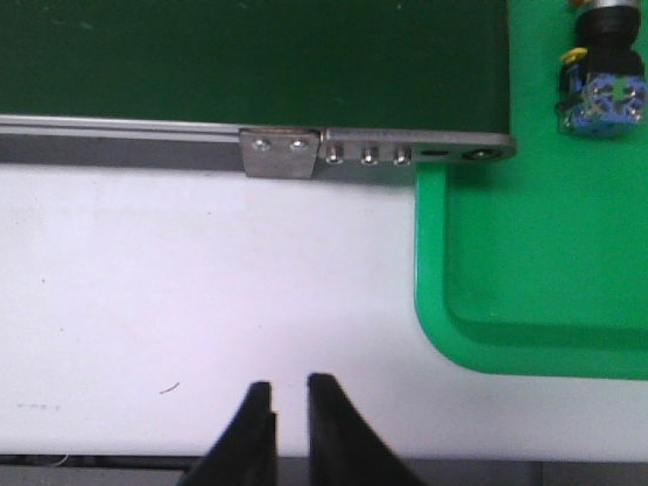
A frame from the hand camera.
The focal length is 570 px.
Q: Along the gripper frame's vertical axis, how far is the metal bracket located at x=274, y=152 from where the gripper points in mm? A rough figure will do.
A: 30 up
Q: From the fingertips, how far forward (along the gripper axis) is the metal bracket located at x=274, y=152 in mm? A rough figure will do.
A: 153
Q: Left/right offset of the metal bracket located at x=274, y=152 with respect to the end effector in mm? A rough figure will do.
A: 10 to the left
